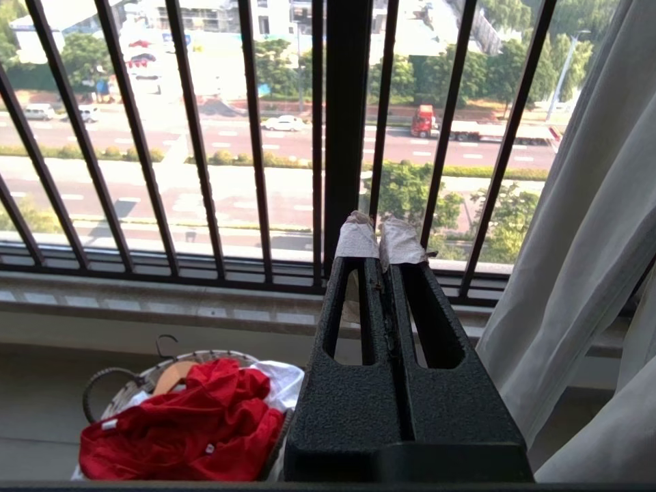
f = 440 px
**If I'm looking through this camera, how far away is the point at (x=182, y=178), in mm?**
1100 millimeters

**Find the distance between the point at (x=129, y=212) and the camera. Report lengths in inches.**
47.0 inches

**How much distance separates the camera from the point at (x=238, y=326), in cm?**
118.9 centimeters

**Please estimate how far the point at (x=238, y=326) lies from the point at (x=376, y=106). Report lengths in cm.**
67.0 centimeters

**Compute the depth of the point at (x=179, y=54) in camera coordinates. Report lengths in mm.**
887 millimeters

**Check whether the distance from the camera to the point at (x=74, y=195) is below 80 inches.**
Yes

